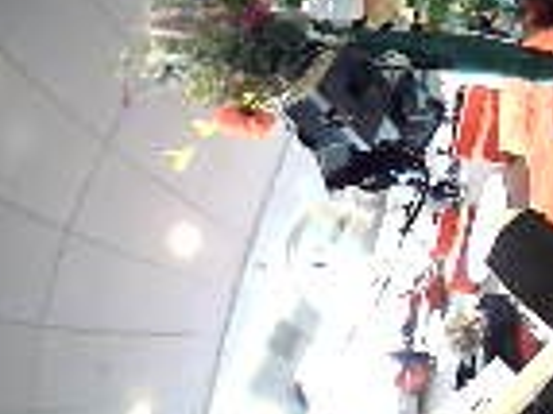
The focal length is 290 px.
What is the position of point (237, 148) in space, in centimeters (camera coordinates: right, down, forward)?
(-40.7, -59.2, 304.9)

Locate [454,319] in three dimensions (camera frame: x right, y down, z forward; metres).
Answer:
(0.748, 0.492, 1.044)

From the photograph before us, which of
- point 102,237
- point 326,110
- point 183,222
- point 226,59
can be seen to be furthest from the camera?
point 183,222

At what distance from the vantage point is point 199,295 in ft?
8.879

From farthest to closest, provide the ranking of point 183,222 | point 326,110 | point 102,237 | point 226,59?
point 183,222 > point 102,237 > point 226,59 > point 326,110

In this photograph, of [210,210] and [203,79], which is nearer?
[203,79]

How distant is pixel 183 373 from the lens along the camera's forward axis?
2519 millimetres

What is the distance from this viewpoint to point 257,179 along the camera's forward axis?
3.417m

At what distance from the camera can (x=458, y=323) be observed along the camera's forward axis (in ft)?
3.373

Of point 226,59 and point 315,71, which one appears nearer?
point 315,71

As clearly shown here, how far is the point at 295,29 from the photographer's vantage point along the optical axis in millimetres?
267

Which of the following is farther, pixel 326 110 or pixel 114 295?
pixel 114 295

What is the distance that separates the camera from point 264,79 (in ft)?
1.016

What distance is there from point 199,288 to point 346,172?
8.517ft

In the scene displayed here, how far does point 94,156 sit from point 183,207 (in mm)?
879

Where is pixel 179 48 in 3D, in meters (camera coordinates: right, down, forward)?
(-0.118, -0.178, 0.315)

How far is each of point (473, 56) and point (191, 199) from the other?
99.13 inches

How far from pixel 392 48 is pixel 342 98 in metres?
0.090

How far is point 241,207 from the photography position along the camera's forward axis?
319.1 cm

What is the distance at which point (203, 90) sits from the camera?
33.9 centimetres

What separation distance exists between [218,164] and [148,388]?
2048mm

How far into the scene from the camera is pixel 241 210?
3.197 meters

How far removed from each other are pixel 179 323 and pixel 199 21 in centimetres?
263.2
